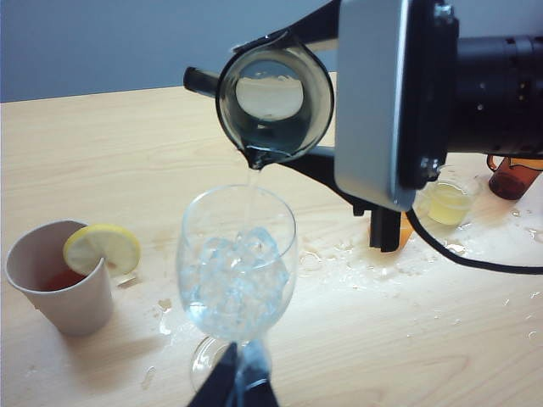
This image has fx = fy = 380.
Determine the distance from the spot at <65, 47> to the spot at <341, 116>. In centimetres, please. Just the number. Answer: 71.1
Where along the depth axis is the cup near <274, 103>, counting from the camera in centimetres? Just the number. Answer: 21.5
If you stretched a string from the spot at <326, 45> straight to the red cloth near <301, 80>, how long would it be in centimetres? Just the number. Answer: Not in this picture
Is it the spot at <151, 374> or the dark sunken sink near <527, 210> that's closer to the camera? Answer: Dark sunken sink not visible
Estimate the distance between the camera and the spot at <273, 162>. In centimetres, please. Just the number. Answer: 21.6
